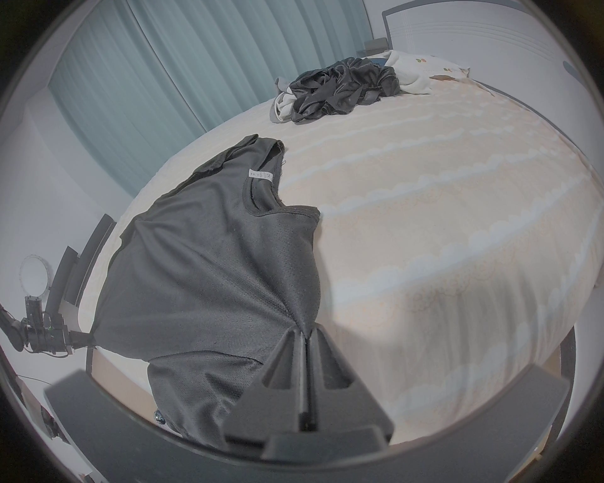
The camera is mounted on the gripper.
[INFO] farthest of the spot at pixel 284,244 and the spot at pixel 224,106: the spot at pixel 224,106
[INFO] farthest of the spot at pixel 412,279 and the spot at pixel 188,267: the spot at pixel 188,267
[INFO] farthest of the spot at pixel 361,97 and the spot at pixel 392,186: the spot at pixel 361,97
[INFO] the spot at pixel 349,316 depth (from camera): 97 millimetres
